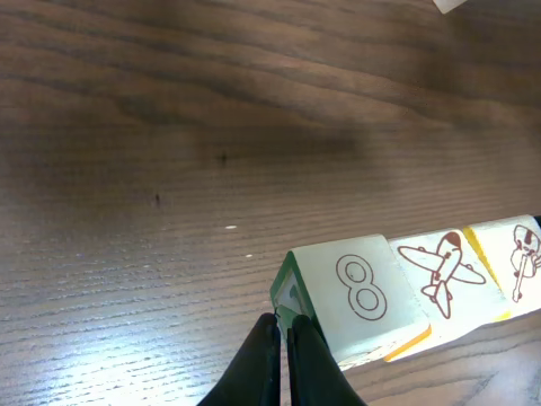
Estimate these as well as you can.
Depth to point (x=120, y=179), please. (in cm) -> 17.1 cm
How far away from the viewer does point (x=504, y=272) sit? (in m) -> 0.118 m
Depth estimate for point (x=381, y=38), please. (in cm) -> 22.8 cm
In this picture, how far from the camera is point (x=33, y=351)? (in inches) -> 6.2 in
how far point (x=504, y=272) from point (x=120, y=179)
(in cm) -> 16.1 cm
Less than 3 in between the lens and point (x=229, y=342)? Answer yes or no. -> no
